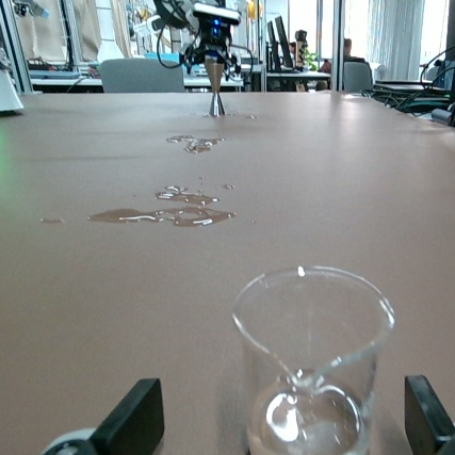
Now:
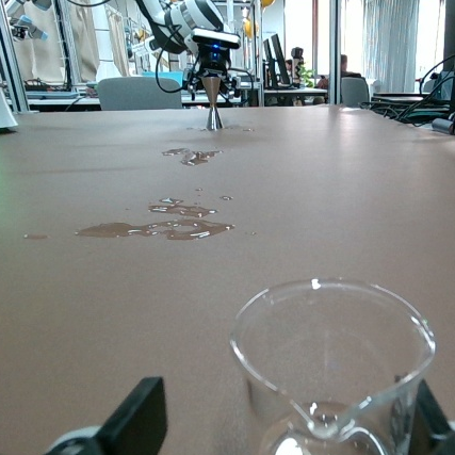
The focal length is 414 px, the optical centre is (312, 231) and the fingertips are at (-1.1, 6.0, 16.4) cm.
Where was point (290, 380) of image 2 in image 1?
[281, 352]
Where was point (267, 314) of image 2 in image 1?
[263, 296]
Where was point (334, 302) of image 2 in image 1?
[318, 286]
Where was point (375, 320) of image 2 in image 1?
[351, 302]
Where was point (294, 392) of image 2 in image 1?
[284, 360]
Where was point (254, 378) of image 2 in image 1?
[251, 344]
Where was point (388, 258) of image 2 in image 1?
[377, 247]
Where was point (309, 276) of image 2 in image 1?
[302, 263]
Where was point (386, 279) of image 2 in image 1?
[373, 267]
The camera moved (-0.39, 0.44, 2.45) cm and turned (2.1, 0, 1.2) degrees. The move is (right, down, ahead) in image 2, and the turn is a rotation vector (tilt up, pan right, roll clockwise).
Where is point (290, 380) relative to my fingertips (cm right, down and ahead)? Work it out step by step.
Match in image 1: (281, 352)
Lens distortion: small, but the point shifts too little to triangulate reliably
Estimated depth ≈ 17.7 cm
Right of the camera = (x - centre x) × depth / focal length = (290 - 312) × 17.7 / 414 = -0.9 cm
Down from the camera = (y - centre y) × depth / focal length = (380 - 231) × 17.7 / 414 = 6.4 cm
Offset = (right, down, depth) - fingertips = (-0.9, 6.4, 17.7) - (-1.1, 6.0, 16.4) = (0.2, 0.4, 1.3) cm
Between the fingers? maybe
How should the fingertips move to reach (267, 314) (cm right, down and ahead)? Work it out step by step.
Match in image 1: (263, 296)
Lens distortion: small
Corrected for the turn = (263, 296) rotated by (-2.1, 0, -1.2) degrees = (264, 313)
Shift in x = 264 - 267 = -3 px, too small to triangulate
Estimated depth ≈ 21.4 cm
Right of the camera = (x - centre x) × depth / focal length = (267 - 312) × 21.4 / 414 = -2.3 cm
Down from the camera = (y - centre y) × depth / focal length = (314 - 231) × 21.4 / 414 = 4.3 cm
Offset = (right, down, depth) - fingertips = (-2.3, 4.3, 21.4) - (-1.1, 6.0, 16.4) = (-1.2, -1.7, 5.0) cm
Between the fingers? no
